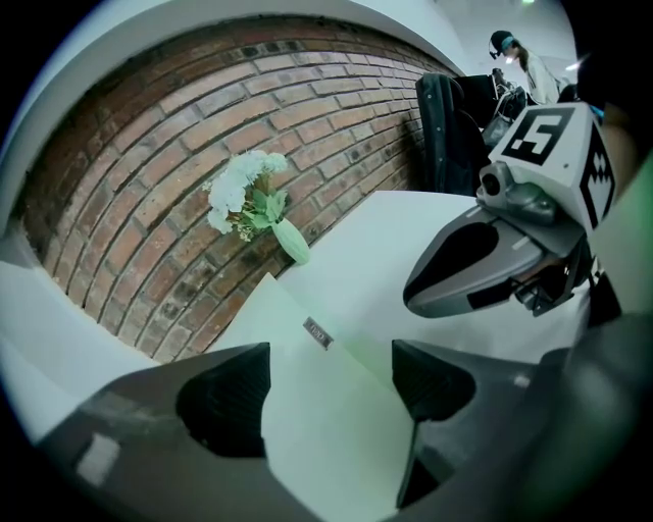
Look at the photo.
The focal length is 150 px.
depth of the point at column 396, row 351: 7.9 centimetres
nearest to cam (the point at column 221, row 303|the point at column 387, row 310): The point at column 387, row 310
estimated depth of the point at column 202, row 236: 27.5 centimetres
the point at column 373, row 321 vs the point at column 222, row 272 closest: The point at column 373, row 321
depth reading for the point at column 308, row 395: 18.0 centimetres
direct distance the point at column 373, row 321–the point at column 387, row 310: 2.8 centimetres
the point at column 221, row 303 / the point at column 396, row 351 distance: 41.0 centimetres
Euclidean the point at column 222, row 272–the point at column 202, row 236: 9.7 centimetres
